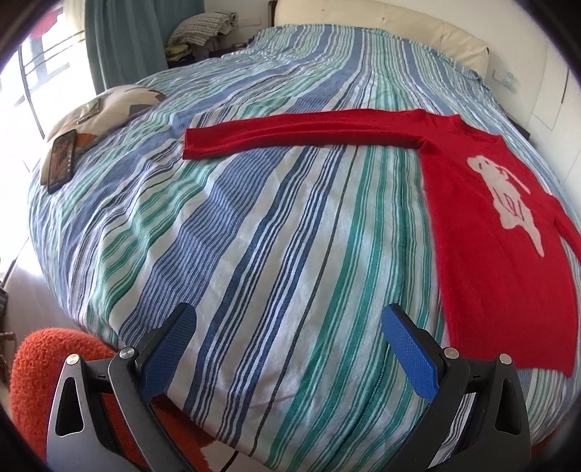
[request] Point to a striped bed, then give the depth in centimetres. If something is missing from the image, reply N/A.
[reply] (275, 232), 17.7 centimeters
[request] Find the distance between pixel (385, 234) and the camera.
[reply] The camera is 17.7 centimeters from pixel (385, 234).
